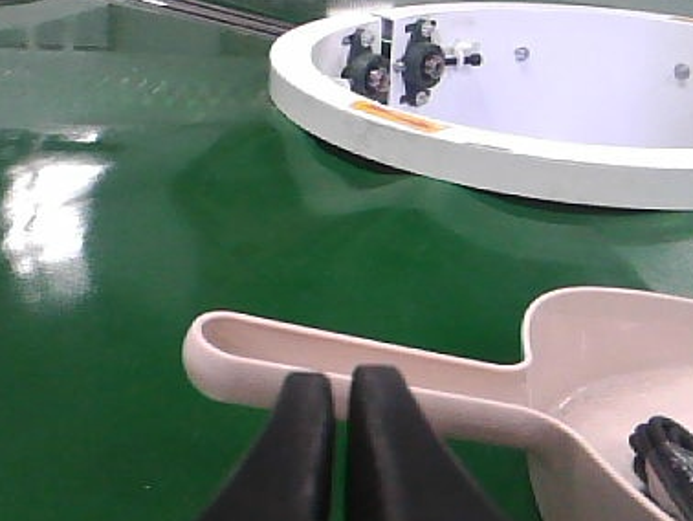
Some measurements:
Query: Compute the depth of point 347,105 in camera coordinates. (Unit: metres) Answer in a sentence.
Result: In camera coordinates, point 347,105 has a depth of 0.702 m.
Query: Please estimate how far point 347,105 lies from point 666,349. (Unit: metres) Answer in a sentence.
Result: The segment joining point 347,105 and point 666,349 has a length of 0.345 m.
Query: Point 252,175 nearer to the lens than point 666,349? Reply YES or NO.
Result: NO.
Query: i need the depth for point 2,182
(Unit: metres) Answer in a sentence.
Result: The range from the camera to point 2,182 is 0.625 m.
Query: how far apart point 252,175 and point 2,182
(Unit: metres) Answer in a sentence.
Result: The segment joining point 252,175 and point 2,182 has a length of 0.172 m.
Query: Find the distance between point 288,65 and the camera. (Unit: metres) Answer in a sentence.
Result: Relative to the camera, point 288,65 sits at a depth of 0.806 m.
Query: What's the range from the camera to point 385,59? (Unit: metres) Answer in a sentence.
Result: In this image, the depth of point 385,59 is roughly 1.031 m.
